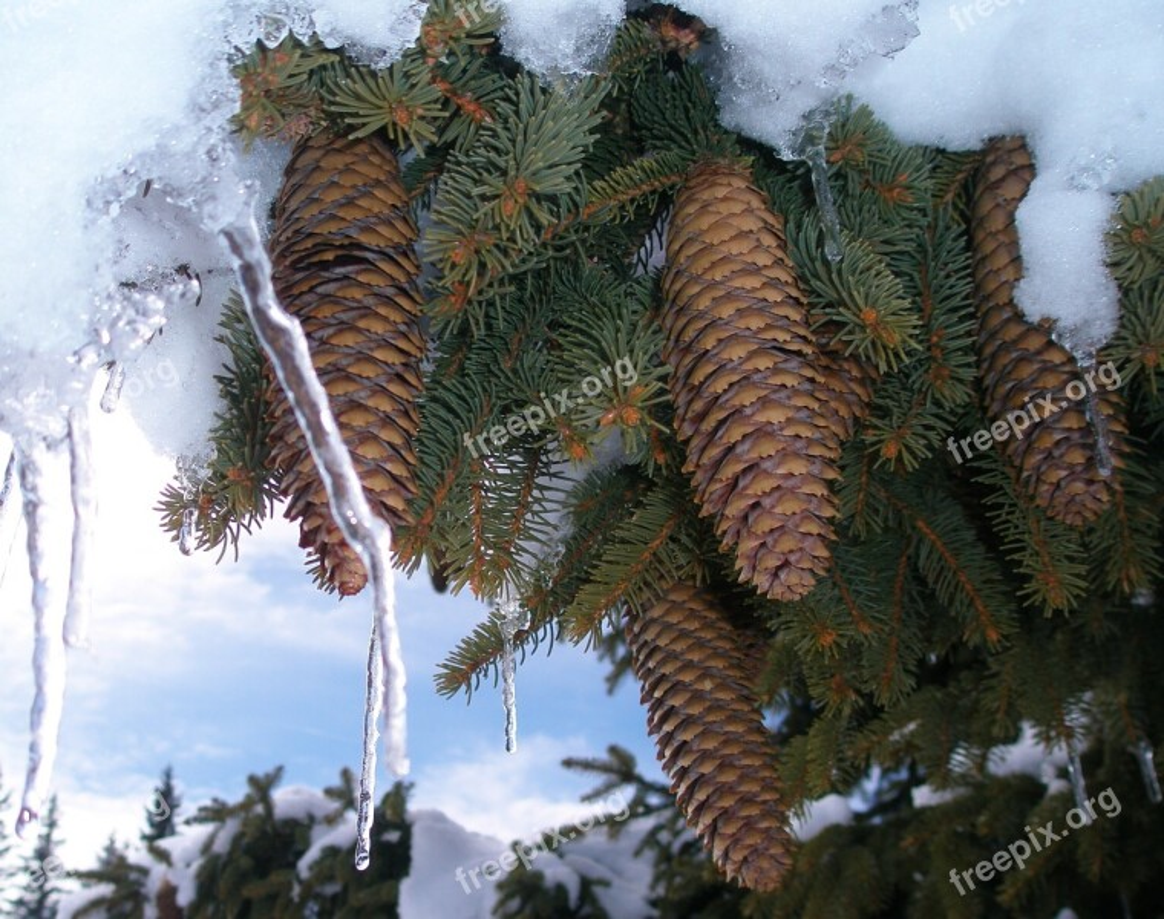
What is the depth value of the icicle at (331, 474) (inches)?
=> Approx. 14.3 in.
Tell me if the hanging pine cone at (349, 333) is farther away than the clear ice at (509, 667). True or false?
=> False.
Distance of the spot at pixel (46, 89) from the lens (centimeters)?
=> Approx. 39.5 cm.
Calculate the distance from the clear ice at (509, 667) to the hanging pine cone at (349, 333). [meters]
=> Approx. 0.152 m.
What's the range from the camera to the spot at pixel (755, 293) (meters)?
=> Approx. 0.438 m.
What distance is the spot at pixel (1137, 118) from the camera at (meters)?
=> Approx. 0.468 m.
